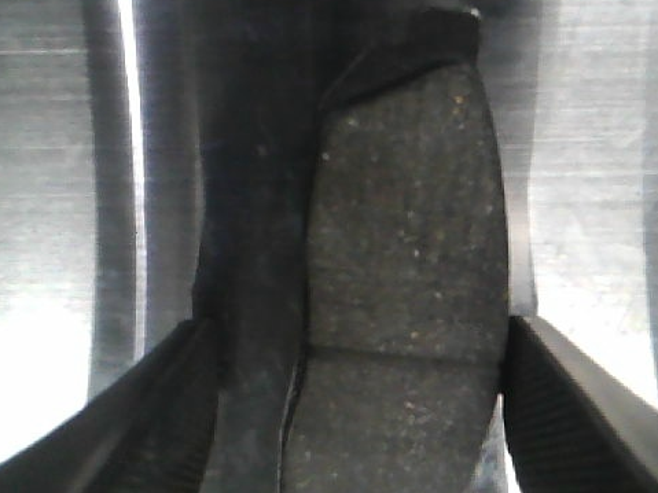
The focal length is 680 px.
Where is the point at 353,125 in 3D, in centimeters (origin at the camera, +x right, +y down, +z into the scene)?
(0.4, -1.9, 10.6)

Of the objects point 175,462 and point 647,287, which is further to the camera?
point 647,287

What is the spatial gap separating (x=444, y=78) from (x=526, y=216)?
35 millimetres

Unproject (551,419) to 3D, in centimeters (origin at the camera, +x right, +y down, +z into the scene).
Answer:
(3.1, 2.4, 9.4)

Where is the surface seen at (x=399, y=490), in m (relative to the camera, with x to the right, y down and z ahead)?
(0.012, 0.042, 0.122)

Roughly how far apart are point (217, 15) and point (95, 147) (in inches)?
1.33

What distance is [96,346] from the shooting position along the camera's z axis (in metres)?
0.142

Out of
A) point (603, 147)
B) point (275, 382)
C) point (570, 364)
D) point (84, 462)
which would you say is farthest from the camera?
point (275, 382)

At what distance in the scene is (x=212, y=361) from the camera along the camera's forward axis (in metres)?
0.126

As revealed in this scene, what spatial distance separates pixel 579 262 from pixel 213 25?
0.260 ft

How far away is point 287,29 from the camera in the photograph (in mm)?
115

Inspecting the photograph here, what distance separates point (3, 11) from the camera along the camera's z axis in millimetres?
119

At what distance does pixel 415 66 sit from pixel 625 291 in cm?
6.0

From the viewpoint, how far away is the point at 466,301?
0.113 metres

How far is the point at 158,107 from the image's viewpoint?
0.122 metres

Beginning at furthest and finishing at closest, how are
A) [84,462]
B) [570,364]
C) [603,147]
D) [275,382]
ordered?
[275,382] > [603,147] > [570,364] > [84,462]

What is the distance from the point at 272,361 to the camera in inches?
5.38

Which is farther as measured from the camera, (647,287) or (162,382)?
(647,287)

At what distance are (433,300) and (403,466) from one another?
0.099ft

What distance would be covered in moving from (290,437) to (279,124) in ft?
0.182

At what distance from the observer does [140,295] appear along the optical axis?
13.6 cm

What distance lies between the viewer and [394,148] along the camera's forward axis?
10.6 centimetres

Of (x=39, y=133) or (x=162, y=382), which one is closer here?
(x=162, y=382)
